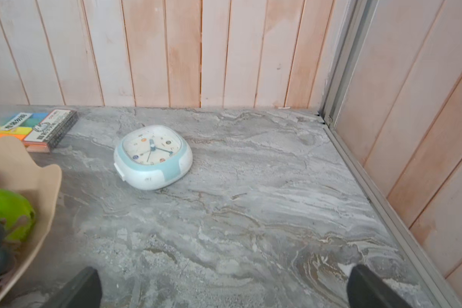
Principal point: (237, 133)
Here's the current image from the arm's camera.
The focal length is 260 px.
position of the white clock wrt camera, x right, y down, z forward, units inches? (-3.7, 1.1, 13.7)
